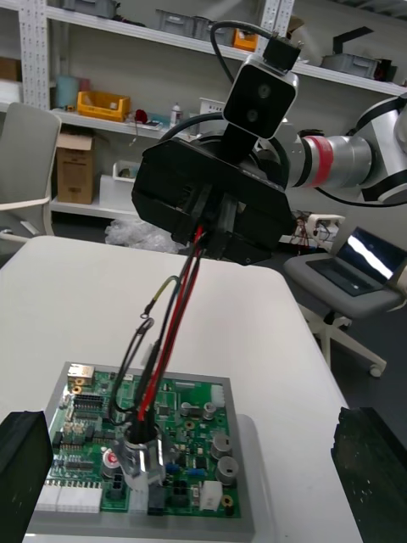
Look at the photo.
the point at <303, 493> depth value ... 44.4 cm.
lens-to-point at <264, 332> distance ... 74.4 cm.
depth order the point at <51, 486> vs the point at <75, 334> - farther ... The point at <75, 334>.
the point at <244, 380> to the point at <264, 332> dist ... 16.6 cm.
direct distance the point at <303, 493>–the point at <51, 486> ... 34.3 cm.
